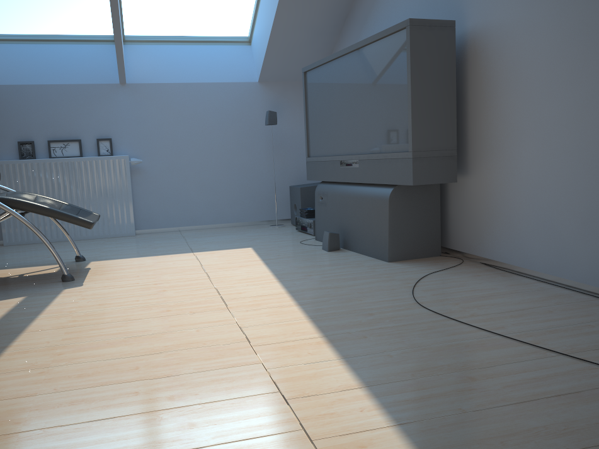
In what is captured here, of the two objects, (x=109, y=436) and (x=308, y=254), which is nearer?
(x=109, y=436)

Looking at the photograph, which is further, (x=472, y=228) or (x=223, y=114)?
(x=223, y=114)

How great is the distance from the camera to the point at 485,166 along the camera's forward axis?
329 cm

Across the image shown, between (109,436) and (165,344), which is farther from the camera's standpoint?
(165,344)

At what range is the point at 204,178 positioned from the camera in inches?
228

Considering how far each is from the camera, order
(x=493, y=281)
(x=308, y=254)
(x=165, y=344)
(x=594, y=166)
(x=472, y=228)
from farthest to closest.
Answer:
1. (x=308, y=254)
2. (x=472, y=228)
3. (x=493, y=281)
4. (x=594, y=166)
5. (x=165, y=344)

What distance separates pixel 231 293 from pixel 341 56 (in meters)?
2.08

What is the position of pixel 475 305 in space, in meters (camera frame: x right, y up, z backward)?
(0.78, -0.36, -2.48)

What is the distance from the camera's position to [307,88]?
15.5 ft

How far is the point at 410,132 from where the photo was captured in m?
3.27

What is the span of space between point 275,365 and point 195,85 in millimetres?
4372

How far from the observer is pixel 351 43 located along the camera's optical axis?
511 centimetres

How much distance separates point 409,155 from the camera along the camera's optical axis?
10.8 feet

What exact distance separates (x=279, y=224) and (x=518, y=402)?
4.43 metres

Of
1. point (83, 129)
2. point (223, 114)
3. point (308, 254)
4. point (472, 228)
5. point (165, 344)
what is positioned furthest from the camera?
point (223, 114)

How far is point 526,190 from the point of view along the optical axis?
2.95m

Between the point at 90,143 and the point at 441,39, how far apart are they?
3622mm

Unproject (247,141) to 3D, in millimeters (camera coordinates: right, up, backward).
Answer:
(-551, 872, -5883)

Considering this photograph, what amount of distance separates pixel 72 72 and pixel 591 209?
4.77 m

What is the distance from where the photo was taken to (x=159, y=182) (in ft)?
18.6

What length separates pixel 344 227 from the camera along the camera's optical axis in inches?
163

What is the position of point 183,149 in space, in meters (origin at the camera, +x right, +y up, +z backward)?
(-1.19, 0.77, -5.71)

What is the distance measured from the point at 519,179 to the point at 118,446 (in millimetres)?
2438
